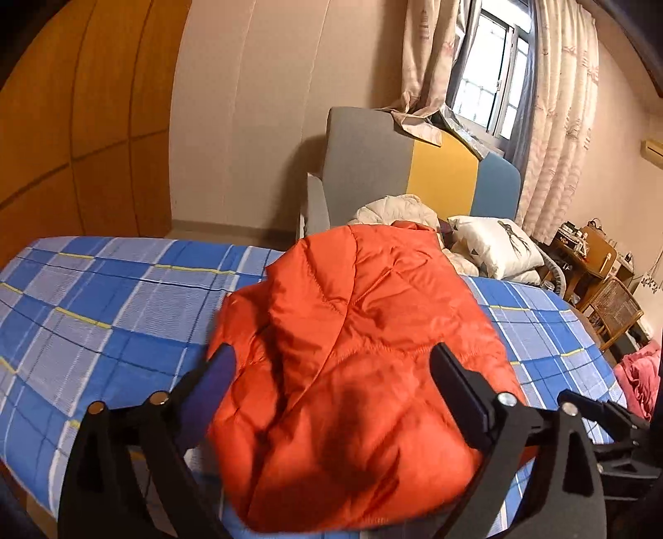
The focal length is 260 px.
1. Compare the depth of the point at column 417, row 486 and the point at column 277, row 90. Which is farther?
point at column 277, row 90
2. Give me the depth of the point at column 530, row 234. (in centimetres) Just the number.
135.0
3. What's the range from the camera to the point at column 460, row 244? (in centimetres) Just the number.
93.5
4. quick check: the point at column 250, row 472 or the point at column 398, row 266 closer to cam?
point at column 250, row 472
